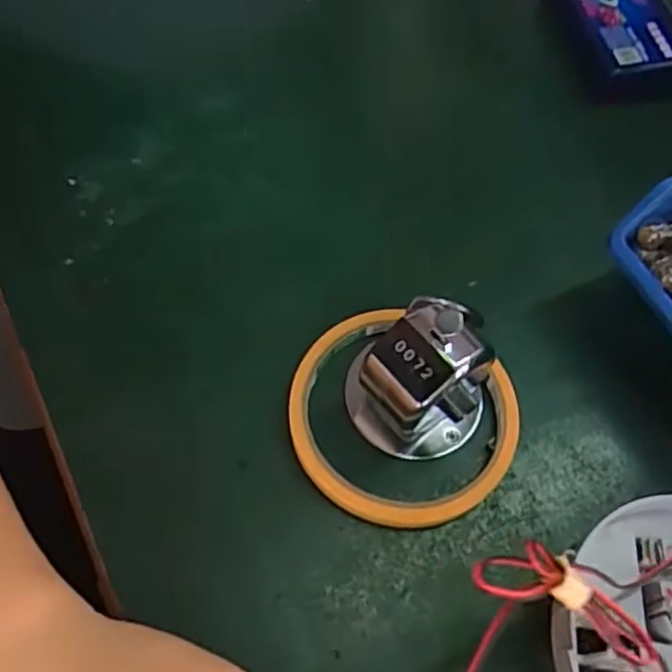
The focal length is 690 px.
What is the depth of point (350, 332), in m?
0.27
